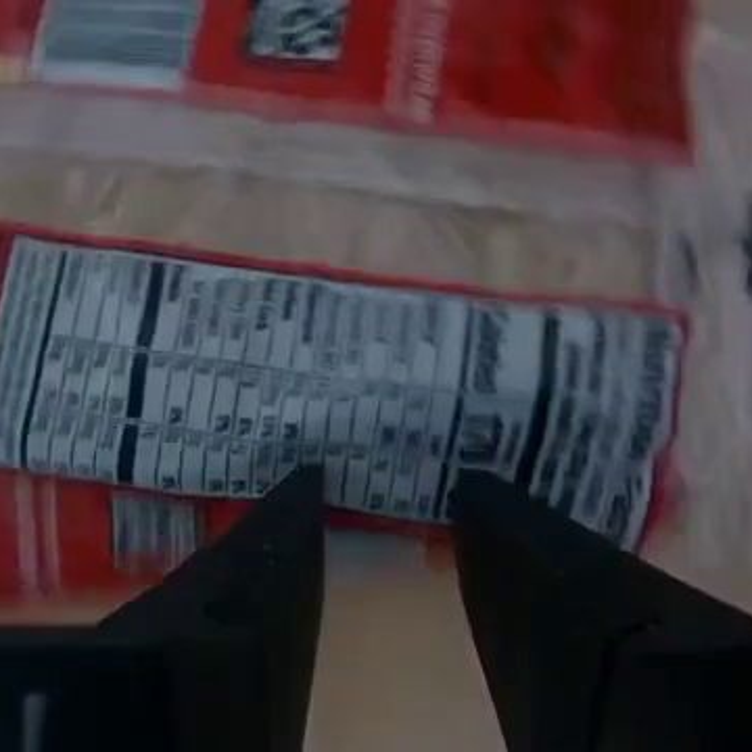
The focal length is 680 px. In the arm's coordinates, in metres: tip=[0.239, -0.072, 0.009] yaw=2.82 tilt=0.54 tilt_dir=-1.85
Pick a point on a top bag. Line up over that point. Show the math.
Top bag: at (312, 397)
Spot straight below the gripper: (397, 500)
Offset right in the picture ≈ -0.014 m
Offset up in the picture ≈ 0.016 m
Picture right, in the arm's axes = (cos(yaw), sin(yaw)) = (cos(2.82), sin(2.82)) = (-0.949, 0.316)
Picture up, in the arm's axes = (-sin(yaw), cos(yaw)) = (-0.316, -0.949)
Move = offset right · picture right + offset up · picture up = -0.014 · (-0.949, 0.316) + 0.016 · (-0.316, -0.949) = (0.008, -0.020) m
Goal = tip + move = (0.239, -0.072) + (0.008, -0.020) = (0.247, -0.092) m
Length of the move = √(0.008² + (-0.020)²) = 0.022 m
Lined up before moving (within 0.02 m)? 0.022 ≥ 0.02, so no
